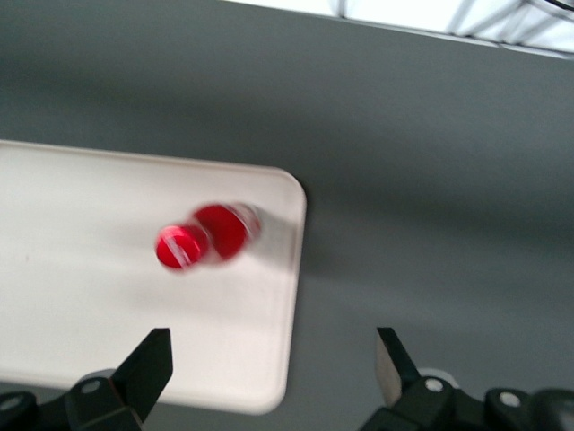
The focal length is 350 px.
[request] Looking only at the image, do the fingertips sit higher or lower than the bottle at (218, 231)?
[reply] lower
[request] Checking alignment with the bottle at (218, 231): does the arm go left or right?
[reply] left
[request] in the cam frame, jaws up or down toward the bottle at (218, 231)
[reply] up
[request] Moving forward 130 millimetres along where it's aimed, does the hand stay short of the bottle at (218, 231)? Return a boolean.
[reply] false
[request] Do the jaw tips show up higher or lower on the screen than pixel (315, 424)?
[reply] higher
